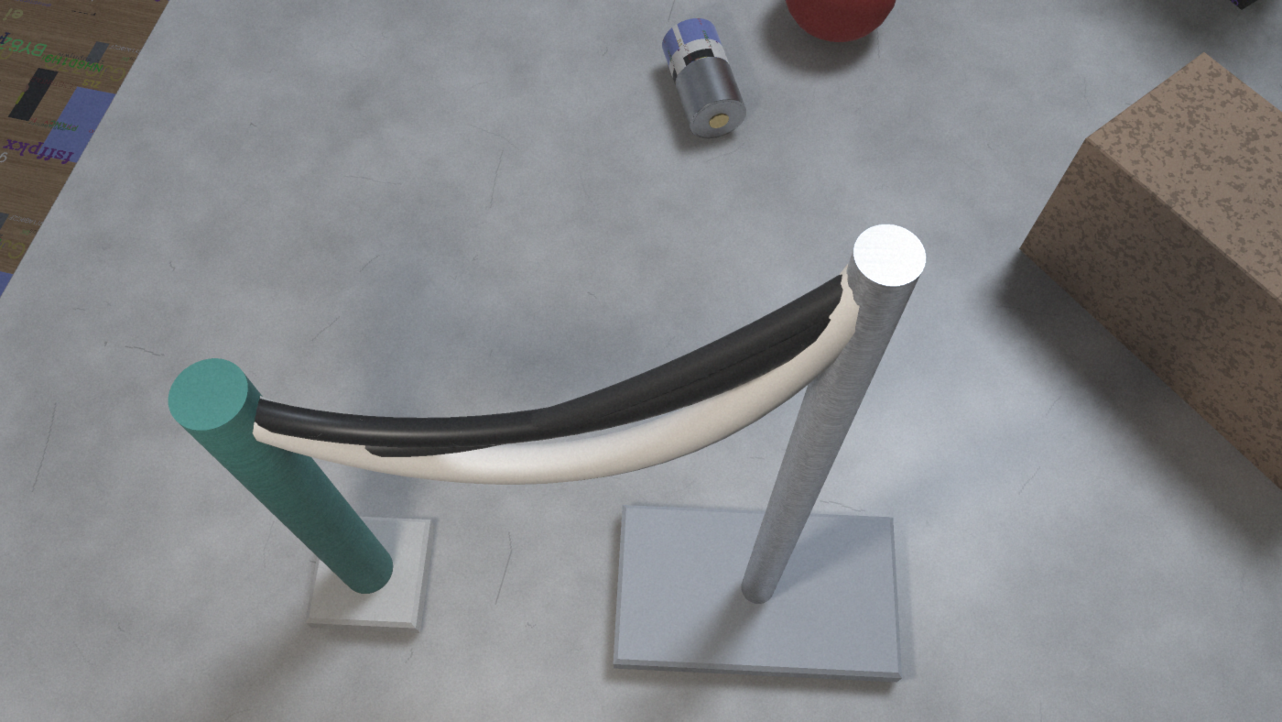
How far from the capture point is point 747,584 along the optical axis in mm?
461

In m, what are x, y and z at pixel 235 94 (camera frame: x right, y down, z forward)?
(-0.238, -0.157, 0.624)

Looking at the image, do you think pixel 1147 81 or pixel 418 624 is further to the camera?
pixel 1147 81

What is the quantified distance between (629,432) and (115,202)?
40.7cm

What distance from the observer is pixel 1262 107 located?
495 mm

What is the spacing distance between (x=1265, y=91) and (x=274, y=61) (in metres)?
0.586

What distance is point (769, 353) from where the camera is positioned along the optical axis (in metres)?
0.259

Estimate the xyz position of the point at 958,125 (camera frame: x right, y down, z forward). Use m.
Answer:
(0.183, -0.136, 0.613)

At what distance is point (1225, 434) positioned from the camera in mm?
525

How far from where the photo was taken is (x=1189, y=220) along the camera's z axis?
1.536ft

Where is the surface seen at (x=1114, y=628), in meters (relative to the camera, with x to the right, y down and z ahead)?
(0.218, 0.123, 0.488)

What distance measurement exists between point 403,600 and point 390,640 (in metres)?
0.023

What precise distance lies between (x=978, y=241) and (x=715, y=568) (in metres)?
0.238

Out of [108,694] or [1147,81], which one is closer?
[108,694]

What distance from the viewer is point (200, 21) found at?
64.9cm

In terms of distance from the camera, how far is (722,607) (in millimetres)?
477

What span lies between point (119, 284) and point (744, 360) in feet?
1.418

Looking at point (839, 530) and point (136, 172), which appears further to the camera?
point (136, 172)

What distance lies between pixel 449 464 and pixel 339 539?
0.313 feet

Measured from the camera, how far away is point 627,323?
1.828 ft

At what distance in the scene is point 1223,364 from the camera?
499 mm
